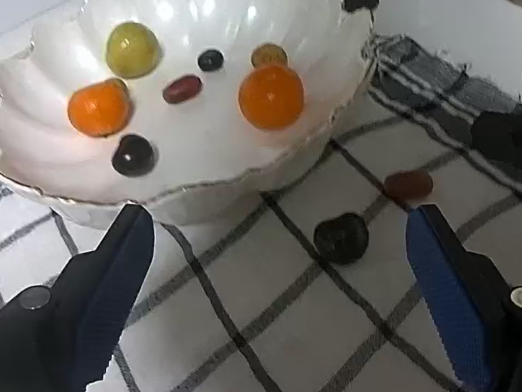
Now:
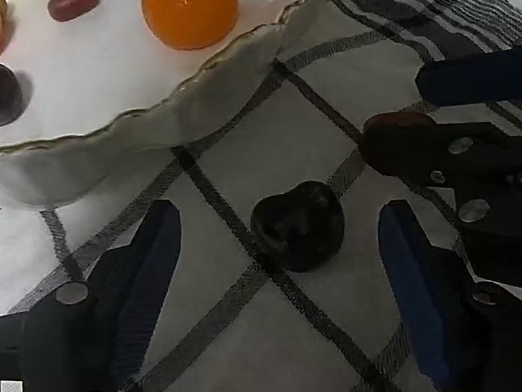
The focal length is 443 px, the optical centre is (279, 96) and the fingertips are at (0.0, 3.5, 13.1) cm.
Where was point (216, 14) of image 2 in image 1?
[289, 106]
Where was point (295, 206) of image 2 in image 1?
[340, 227]
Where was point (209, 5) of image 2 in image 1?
[285, 100]
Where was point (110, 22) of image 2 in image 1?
[211, 107]
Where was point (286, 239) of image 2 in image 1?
[334, 246]
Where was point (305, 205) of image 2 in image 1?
[346, 227]
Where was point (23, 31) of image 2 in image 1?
[141, 109]
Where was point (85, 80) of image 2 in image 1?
[198, 148]
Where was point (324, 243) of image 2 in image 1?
[355, 250]
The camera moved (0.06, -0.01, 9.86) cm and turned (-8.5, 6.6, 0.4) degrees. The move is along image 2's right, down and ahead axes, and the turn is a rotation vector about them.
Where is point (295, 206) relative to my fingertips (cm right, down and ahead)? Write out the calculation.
In image 1: (340, 227)
Lens distortion: too large to triangulate
Depth by eye ≈ 13.0 cm
Right of the camera = (x - centre x) * depth / focal length = (295 - 279) * 13.0 / 443 = 0.5 cm
Down from the camera = (y - centre y) * depth / focal length = (206 - 96) * 13.0 / 443 = 3.2 cm
From the fingertips = (right, down, depth) - fingertips = (0.5, 3.2, 13.0) - (0.0, 3.5, 13.1) = (0.5, -0.3, -0.1) cm
Between the fingers? yes
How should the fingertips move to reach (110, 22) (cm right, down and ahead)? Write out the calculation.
In image 1: (211, 107)
Lens distortion: too large to triangulate
Depth by eye ≈ 22.3 cm
Right of the camera ≈ -9.1 cm
Down from the camera ≈ -3.9 cm
From the fingertips = (right, down, depth) - fingertips = (-9.1, -3.9, 22.3) - (0.0, 3.5, 13.1) = (-9.1, -7.4, 9.2) cm
Between the fingers? no
